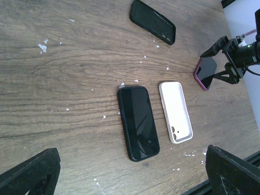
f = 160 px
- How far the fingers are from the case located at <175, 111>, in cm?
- Around 33.4 cm to the case located at <175, 111>.
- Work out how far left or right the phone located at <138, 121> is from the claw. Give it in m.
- Probably 0.013 m right.
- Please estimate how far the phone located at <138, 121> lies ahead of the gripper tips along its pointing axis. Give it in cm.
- The phone located at <138, 121> is 21.0 cm ahead.
